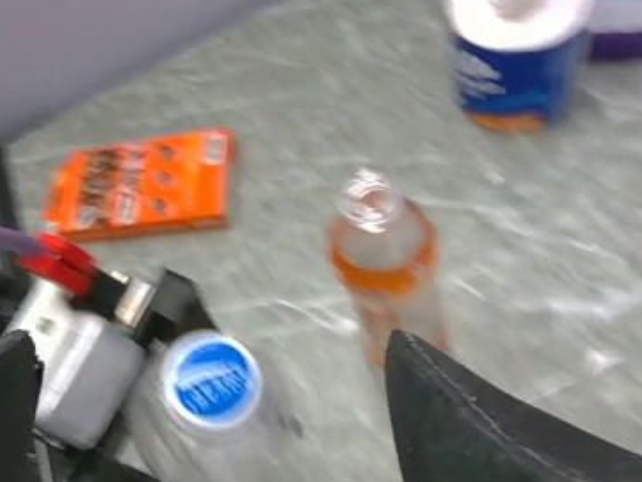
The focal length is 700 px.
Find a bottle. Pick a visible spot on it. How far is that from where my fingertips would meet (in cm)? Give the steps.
Where the fingertips would meet: at (208, 348), depth ≈ 14.9 cm
Bottle: at (385, 242), depth ≈ 39.1 cm
Forward = object depth - fingertip depth = 39.1 - 14.9 = 24.2 cm
Right of the fingertips ≈ 9.0 cm
Down from the fingertips ≈ -2.9 cm
Straight-line distance = √(forward² + right² + down²) = √(24.2² + 9.0² + (-2.9)²) = 26.0 cm
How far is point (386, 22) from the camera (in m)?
0.726
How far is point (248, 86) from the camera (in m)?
0.743
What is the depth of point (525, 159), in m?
0.603
